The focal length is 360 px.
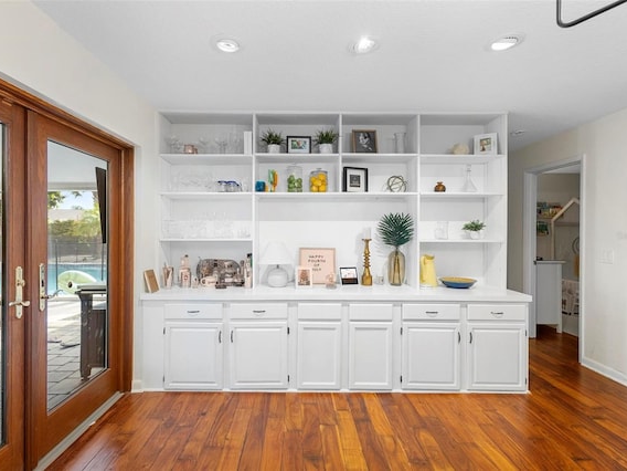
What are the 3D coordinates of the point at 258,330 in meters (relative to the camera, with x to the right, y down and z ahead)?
(-0.46, 0.79, 3.03)

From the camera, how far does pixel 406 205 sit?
142 inches

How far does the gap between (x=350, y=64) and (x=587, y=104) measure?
2.21 metres

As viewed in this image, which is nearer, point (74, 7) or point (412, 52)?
point (74, 7)

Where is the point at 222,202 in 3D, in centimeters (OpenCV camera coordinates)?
(-90, -32, 357)

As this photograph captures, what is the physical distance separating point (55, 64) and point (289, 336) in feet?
7.90

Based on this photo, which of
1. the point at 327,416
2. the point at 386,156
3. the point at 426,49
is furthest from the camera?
the point at 386,156

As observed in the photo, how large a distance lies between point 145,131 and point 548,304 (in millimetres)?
5160

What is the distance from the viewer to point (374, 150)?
11.3ft

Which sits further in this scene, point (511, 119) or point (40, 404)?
point (511, 119)

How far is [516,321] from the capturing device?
10.1 ft

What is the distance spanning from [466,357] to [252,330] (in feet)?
5.90

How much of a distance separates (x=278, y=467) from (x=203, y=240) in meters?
1.89

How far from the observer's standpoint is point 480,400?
116 inches

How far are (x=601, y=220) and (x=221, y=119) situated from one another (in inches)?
149

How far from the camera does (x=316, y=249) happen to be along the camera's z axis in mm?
3580

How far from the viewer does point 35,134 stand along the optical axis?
2.01 m

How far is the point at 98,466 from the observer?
82.0 inches

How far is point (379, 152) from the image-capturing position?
358cm

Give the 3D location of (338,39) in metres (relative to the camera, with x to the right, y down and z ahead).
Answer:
(0.14, -1.11, 2.08)

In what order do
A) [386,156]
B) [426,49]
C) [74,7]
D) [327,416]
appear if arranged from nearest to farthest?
[74,7] < [426,49] < [327,416] < [386,156]

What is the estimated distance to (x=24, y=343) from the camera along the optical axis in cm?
196

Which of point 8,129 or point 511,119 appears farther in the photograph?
point 511,119
